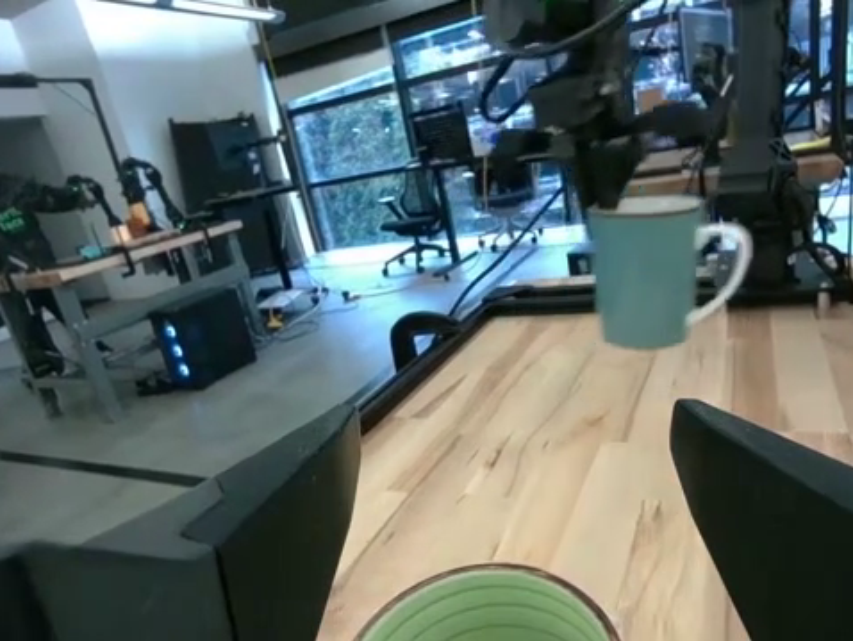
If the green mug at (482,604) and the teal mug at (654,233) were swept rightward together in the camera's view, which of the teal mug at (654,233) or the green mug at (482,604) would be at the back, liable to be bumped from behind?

the green mug

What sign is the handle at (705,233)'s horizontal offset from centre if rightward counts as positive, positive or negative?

positive

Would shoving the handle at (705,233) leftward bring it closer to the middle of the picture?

yes

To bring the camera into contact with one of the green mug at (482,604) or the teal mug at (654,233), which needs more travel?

the teal mug

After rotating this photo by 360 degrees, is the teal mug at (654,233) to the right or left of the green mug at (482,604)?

right

